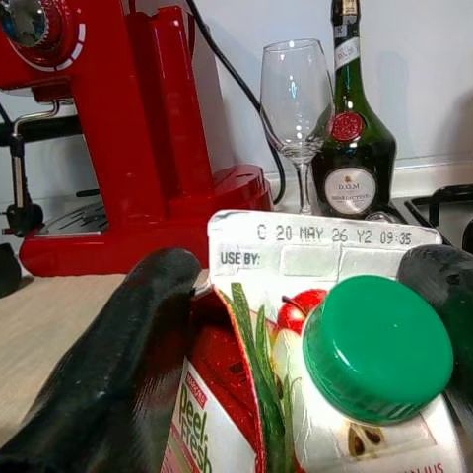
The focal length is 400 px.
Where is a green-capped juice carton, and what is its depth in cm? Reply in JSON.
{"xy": [334, 341], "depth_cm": 6.9}
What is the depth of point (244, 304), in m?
0.086
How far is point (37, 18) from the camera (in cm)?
31.4
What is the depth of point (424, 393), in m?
0.068
